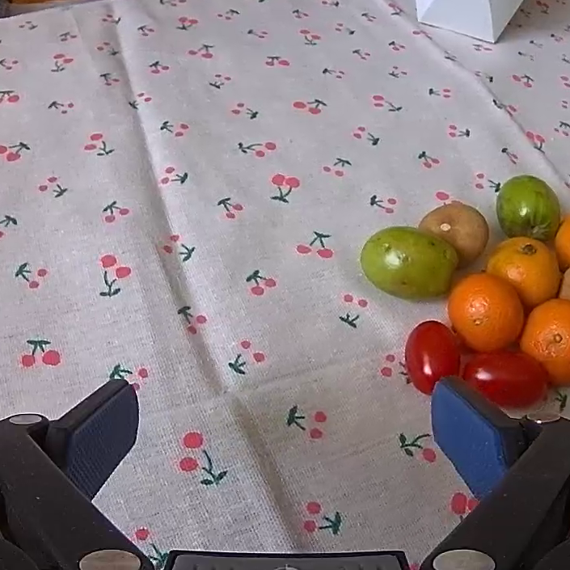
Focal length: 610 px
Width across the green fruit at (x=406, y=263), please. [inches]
1.4 inches
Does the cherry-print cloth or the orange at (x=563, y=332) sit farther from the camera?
the cherry-print cloth
